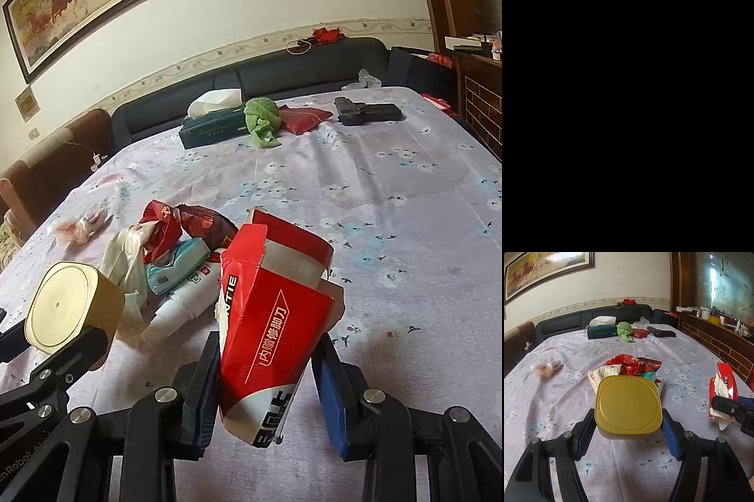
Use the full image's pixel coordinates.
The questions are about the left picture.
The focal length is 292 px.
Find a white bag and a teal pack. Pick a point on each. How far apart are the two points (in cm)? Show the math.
White bag: pixel (127, 257), depth ≈ 24.5 cm
Teal pack: pixel (174, 266), depth ≈ 21.5 cm
Offset across the image ≈ 5.7 cm
Depth offset = 24.5 - 21.5 = 3.0 cm
Distance = sqrt(offset across the image^2 + depth offset^2) = sqrt(5.7^2 + 3.0^2) = 6.4 cm
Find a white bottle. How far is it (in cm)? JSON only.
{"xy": [187, 302], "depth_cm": 21.2}
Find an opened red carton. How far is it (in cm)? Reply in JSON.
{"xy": [271, 315], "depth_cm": 9.5}
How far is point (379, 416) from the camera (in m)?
0.068
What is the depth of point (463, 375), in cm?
13.8
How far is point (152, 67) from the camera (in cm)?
153.3
